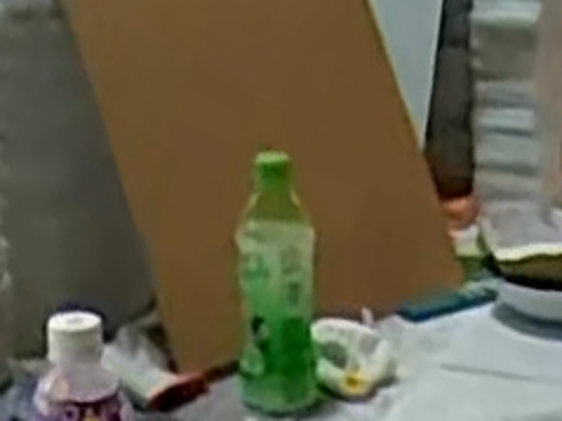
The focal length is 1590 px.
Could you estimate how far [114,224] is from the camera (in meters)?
1.55

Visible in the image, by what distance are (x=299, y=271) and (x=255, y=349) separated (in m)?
0.08

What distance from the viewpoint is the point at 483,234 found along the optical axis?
5.328ft

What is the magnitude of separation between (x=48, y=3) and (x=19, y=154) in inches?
6.90

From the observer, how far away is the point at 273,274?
1.29 m

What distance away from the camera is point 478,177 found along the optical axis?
176.8 centimetres

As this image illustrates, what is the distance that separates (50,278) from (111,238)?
0.08m

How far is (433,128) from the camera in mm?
1926

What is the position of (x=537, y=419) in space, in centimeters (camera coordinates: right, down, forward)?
(19.9, 16.2, 122.9)

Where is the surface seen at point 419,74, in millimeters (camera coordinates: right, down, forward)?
(180, -176, 2070)

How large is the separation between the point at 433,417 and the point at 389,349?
4.76 inches

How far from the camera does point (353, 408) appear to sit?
1303 mm

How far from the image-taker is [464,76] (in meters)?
1.82

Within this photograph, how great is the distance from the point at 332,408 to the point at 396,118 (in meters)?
0.55

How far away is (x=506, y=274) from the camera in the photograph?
146.9cm

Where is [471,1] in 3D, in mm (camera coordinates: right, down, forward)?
(213, -234, 1795)

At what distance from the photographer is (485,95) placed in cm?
176.9
